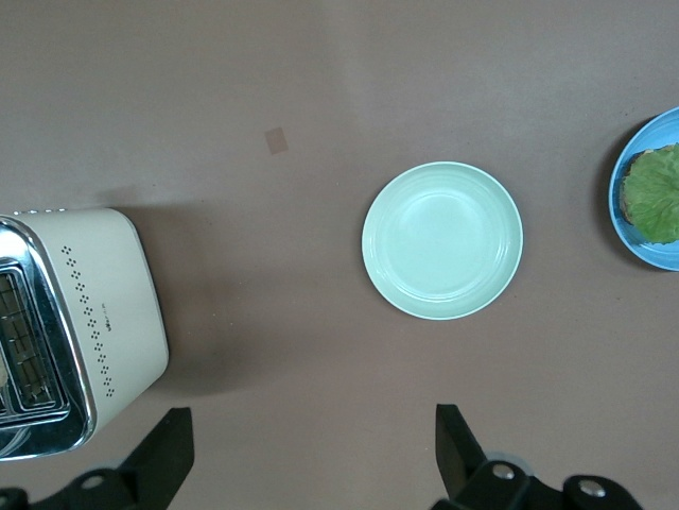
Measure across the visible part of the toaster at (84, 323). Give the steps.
Actual span ≈ 25.5 cm
Edge pixels: (84, 210), (84, 442)
Span in the image = 442 - 210 = 232 px
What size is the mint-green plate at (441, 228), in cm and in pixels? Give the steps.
Actual span ≈ 20.1 cm
Edge pixels: (362, 240), (522, 240)
Span in the image = 522 - 362 = 160 px
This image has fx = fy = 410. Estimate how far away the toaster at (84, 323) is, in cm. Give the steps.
Distance = focal length × actual span / span in the image = 410 × 25.5 / 232 = 45.1 cm
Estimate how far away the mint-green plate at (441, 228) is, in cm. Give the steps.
Distance = focal length × actual span / span in the image = 410 × 20.1 / 160 = 51.5 cm
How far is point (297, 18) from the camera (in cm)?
50.2
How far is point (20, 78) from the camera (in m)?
0.534
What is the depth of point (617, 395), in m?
0.559
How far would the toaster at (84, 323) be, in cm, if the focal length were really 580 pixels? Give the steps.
Distance = focal length × actual span / span in the image = 580 × 25.5 / 232 = 63.8 cm
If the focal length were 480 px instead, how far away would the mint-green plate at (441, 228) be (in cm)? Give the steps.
Distance = focal length × actual span / span in the image = 480 × 20.1 / 160 = 60.3 cm
